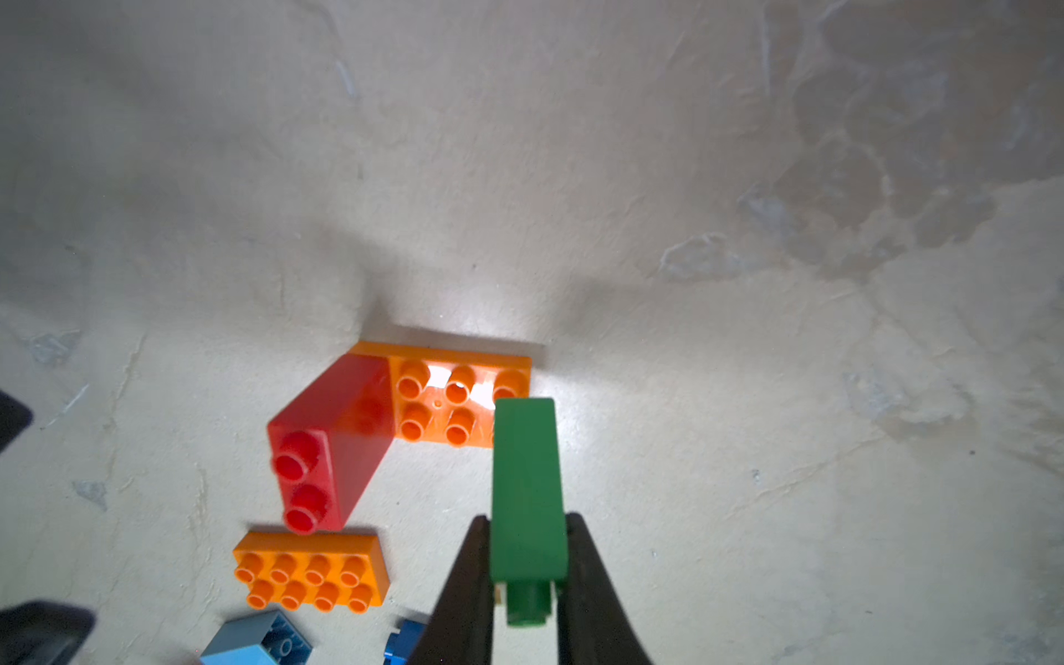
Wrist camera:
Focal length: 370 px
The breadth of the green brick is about 1.6 centimeters.
